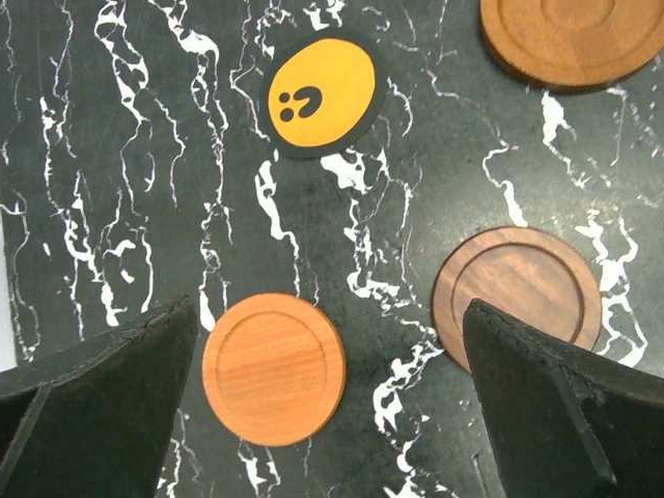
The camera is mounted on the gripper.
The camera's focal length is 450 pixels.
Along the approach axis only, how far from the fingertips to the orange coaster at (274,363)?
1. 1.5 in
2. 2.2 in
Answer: 1
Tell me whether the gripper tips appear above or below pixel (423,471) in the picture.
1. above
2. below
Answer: 1
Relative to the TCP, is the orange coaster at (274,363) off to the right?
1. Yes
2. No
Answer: 2
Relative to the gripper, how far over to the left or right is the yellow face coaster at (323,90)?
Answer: Left by 0.2 in.
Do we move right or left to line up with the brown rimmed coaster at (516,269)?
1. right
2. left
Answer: 1
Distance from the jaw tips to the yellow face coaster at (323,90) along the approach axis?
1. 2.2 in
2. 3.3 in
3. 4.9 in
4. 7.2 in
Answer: 4
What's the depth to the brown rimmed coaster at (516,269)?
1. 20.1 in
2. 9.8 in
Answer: 2
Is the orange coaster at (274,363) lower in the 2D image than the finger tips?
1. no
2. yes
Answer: 2
